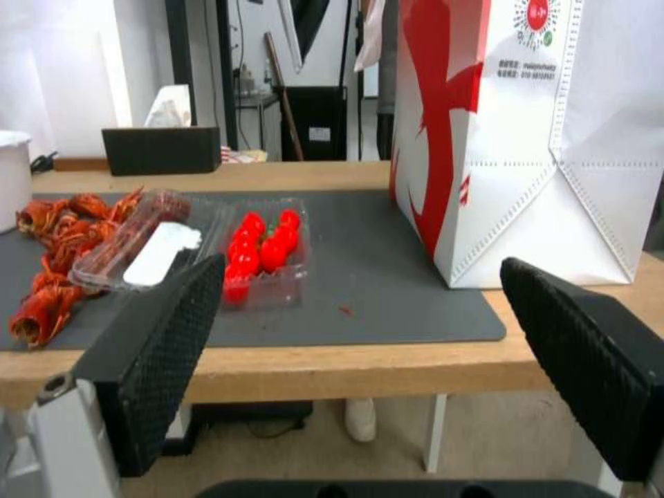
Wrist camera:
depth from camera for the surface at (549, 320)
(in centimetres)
9.8 centimetres.
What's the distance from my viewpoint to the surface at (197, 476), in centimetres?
109.1 centimetres.
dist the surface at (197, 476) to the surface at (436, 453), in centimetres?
78.3 centimetres.
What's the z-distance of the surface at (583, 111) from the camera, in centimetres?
30.3 centimetres.
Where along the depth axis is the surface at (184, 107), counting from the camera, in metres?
0.776 metres.
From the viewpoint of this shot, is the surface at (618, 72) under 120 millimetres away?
No.
